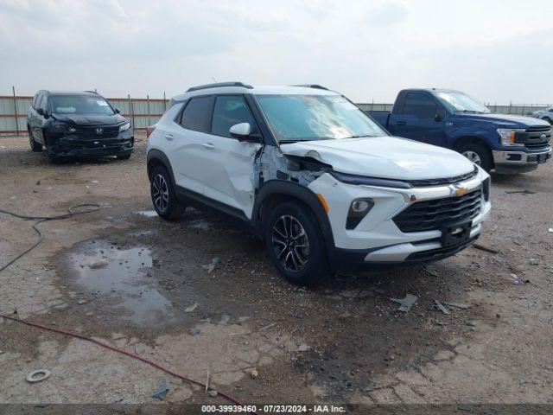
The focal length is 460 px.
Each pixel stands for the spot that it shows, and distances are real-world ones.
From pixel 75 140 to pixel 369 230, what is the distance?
9.74 metres

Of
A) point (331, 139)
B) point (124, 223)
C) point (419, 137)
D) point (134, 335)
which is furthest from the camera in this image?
point (419, 137)

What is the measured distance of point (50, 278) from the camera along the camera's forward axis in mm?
4664

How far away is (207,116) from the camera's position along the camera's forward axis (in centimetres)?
556

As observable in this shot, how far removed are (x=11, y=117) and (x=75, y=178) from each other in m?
14.5

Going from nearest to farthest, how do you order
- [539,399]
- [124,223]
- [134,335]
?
[539,399]
[134,335]
[124,223]

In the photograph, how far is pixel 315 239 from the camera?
3945 millimetres

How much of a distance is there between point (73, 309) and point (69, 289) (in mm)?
494

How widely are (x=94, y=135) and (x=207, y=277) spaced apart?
8.29m

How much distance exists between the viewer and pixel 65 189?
353 inches

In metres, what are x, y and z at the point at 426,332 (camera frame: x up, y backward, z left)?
(-1.00, -3.63, -1.19)

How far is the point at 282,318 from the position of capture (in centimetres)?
385

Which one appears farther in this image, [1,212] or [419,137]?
[419,137]

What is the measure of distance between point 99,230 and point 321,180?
382cm

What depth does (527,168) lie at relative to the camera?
9242 mm

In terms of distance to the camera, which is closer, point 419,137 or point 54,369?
point 54,369

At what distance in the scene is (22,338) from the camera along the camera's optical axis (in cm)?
352

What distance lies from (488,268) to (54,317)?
14.1ft

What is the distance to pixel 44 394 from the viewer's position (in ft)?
9.42

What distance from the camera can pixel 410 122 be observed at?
10.3 meters

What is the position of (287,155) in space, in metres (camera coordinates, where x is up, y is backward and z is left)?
(0.48, -4.21, -0.10)

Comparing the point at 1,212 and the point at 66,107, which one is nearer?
the point at 1,212

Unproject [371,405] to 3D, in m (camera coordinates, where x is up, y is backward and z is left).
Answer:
(-1.22, -2.81, -0.58)
